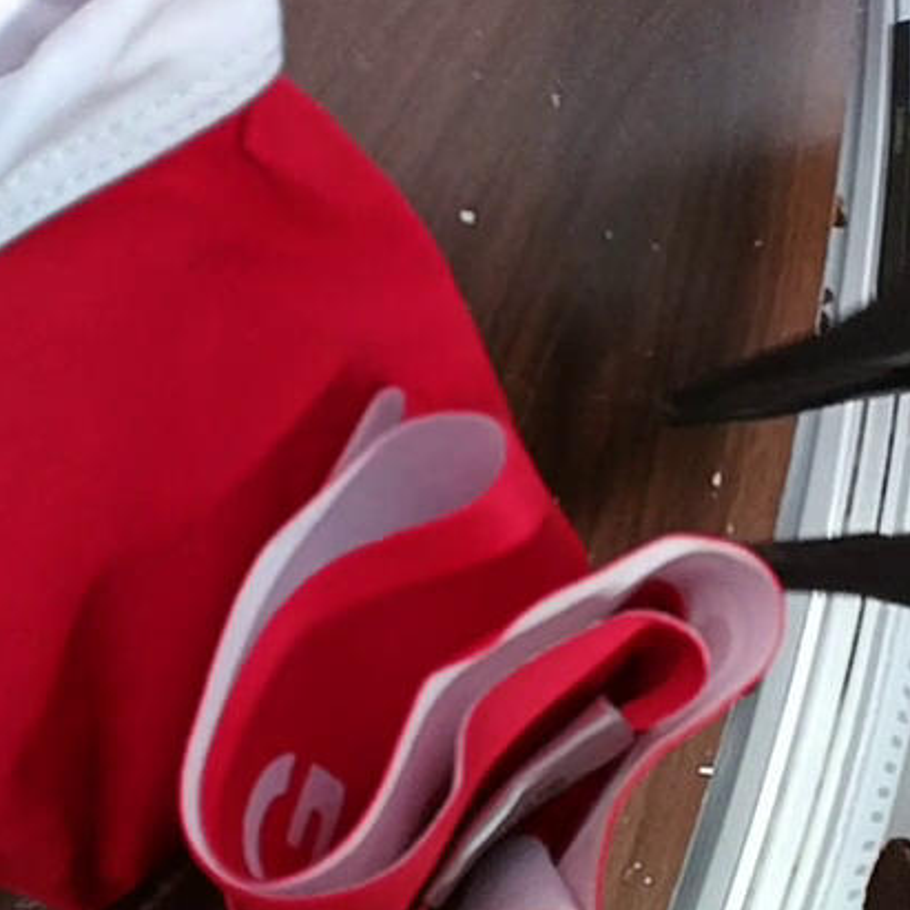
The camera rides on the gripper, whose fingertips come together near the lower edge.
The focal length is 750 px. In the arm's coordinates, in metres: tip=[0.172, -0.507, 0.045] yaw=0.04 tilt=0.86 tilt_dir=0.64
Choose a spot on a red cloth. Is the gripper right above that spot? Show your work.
Red cloth: at (60, 463)
Spot straight below the gripper: (425, 822)
Offset right in the image ≈ -0.055 m
Offset up in the image ≈ 0.058 m
Image right, in the arm's axes = (cos(yaw), sin(yaw)) = (cos(0.04), sin(0.04)) = (0.999, 0.040)
Image up, in the arm's axes = (-sin(yaw), cos(yaw)) = (-0.040, 0.999)
Move = offset right * image right + offset up * image up = -0.055 * (0.999, 0.040) + 0.058 * (-0.040, 0.999) = (-0.057, 0.056) m
Target = tip + move = (0.172, -0.507) + (-0.057, 0.056) = (0.115, -0.451) m
Distance to move = sqrt((-0.057)^2 + 0.056^2) = 0.080 m
Lined up (within 0.02 m)? 0.080 >= 0.02, so no
